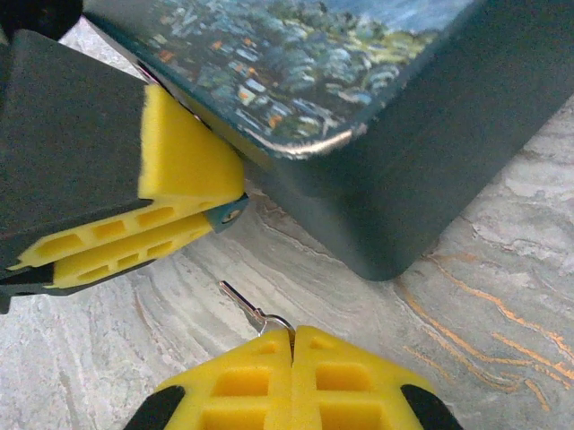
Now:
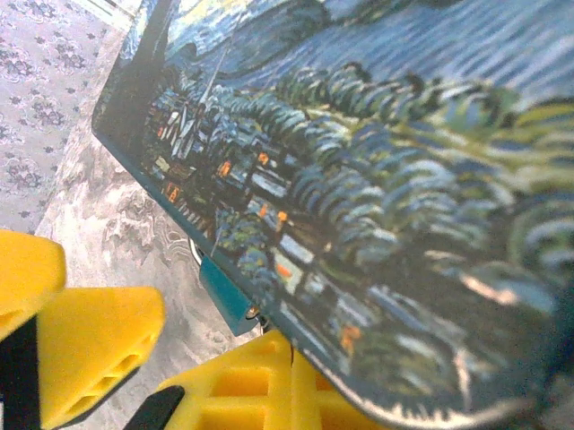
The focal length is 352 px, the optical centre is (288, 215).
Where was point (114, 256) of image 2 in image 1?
hidden
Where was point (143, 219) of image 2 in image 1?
hidden
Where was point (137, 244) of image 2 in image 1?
hidden
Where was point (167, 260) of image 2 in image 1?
hidden
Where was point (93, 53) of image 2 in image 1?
out of view
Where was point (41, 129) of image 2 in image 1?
out of view
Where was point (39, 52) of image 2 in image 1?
out of view
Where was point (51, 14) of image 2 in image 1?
out of view
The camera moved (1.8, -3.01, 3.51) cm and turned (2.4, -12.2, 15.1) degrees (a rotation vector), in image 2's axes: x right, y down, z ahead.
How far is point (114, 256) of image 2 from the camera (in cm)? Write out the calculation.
Same point in image 1: hidden, so can't triangulate
Depth: about 28.2 cm
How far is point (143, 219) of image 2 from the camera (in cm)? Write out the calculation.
Same point in image 1: hidden, so can't triangulate
Depth: about 26.3 cm
